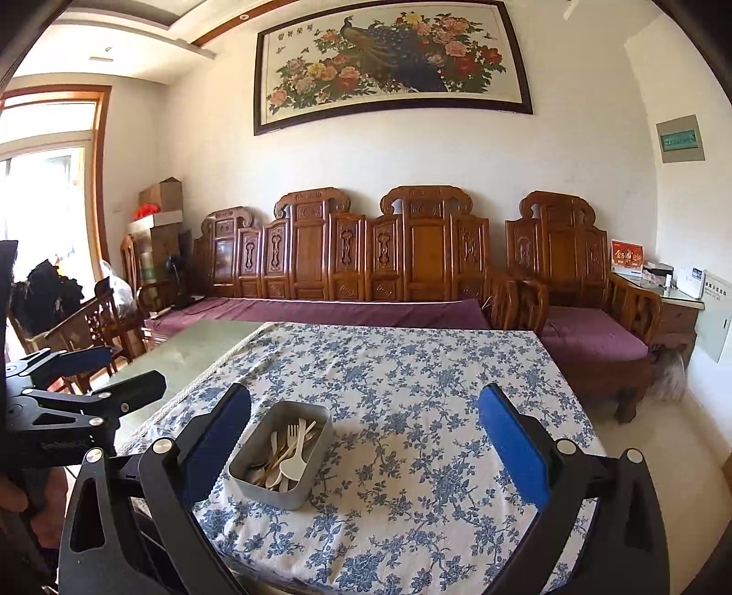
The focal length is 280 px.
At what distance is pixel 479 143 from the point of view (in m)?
1.31

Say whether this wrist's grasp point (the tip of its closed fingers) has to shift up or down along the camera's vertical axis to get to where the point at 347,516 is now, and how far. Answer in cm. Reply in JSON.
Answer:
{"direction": "down", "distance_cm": 26.4}

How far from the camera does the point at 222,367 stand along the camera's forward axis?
74.3 cm

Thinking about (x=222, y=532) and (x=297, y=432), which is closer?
(x=222, y=532)

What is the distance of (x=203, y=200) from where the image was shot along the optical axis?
1856mm

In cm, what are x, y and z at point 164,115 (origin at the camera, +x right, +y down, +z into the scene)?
(-190.2, -184.7, 168.3)

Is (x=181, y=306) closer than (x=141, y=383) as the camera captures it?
No

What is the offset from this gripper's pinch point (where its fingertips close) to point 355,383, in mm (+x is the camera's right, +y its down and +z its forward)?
(-22, 143, 533)

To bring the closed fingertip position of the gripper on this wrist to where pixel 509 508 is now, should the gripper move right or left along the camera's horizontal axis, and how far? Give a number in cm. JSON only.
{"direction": "right", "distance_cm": 21.6}

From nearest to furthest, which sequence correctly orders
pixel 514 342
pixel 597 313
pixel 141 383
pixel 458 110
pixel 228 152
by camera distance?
pixel 141 383 → pixel 514 342 → pixel 597 313 → pixel 458 110 → pixel 228 152

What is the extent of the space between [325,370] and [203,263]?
5.677 ft

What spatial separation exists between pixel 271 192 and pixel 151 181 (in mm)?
1443

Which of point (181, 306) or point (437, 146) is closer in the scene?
point (437, 146)

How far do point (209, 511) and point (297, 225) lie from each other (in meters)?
1.62

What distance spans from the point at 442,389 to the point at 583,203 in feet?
4.89

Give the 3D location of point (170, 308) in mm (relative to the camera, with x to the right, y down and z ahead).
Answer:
(-1350, -5, 1633)

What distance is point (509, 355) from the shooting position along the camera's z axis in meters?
0.72

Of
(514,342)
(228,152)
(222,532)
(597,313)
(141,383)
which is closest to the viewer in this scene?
(141,383)

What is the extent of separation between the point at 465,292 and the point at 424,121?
1.02 metres

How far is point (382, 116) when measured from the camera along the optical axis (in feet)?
4.57

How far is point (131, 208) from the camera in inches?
67.10

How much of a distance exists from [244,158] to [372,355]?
5.689 feet

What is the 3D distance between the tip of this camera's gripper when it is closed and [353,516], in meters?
0.33

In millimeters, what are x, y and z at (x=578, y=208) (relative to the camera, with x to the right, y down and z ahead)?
(1253, -584, 1216)

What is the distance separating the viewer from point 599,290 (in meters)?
1.23

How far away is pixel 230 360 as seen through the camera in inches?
30.74

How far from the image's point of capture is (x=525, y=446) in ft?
0.24
